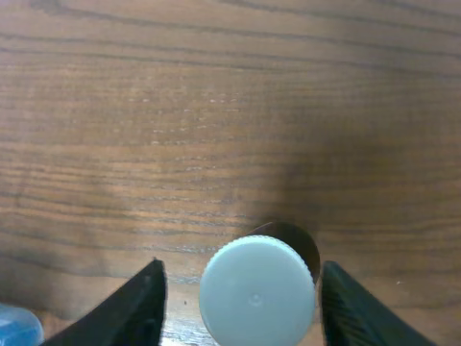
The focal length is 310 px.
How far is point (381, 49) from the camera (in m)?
0.209
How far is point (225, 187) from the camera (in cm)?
19.7
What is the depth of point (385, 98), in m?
0.201
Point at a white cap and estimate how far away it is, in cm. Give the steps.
Location: (257, 297)
Edges: (200, 290), (314, 290)
Size in the image = 314 - 200 = 114 px
Physical size: about 2.8 cm
Distance from the camera = focal length * physical size / size in the image = 310 * 2.8 / 114 = 7.6 cm
